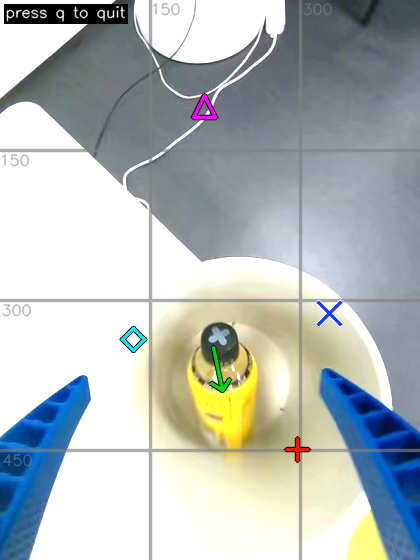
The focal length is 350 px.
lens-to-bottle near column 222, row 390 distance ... 12 inches
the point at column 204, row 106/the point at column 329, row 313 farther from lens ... The point at column 204, row 106
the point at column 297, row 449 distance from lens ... 13 inches
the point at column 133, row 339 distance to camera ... 11 inches
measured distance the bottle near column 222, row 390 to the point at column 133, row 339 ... 4 inches
